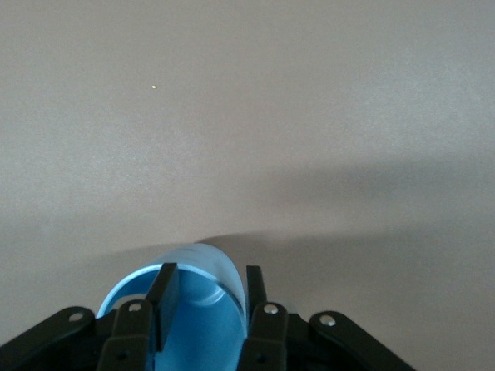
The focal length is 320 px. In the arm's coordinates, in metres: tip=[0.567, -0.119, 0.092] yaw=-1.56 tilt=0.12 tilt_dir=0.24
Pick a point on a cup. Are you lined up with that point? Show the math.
Cup: pixel (191, 305)
Where the gripper would land: (220, 262)
Offset right in the picture ≈ -0.025 m
Offset up in the picture ≈ -0.041 m
Picture right, in the arm's axes = (cos(yaw), sin(yaw)) = (cos(-1.56), sin(-1.56)) = (0.011, -1.000)
Picture up, in the arm's axes = (-sin(yaw), cos(yaw)) = (1.000, 0.011)
Move = offset right * picture right + offset up * picture up = -0.025 * (0.011, -1.000) + (-0.041) * (1.000, 0.011) = (-0.041, 0.025) m
Target = tip + move = (0.567, -0.119) + (-0.041, 0.025) = (0.526, -0.094) m
Distance to move = sqrt((-0.041)^2 + 0.025^2) = 0.048 m
Lined up (within 0.02 m)? 0.048 >= 0.02, so no
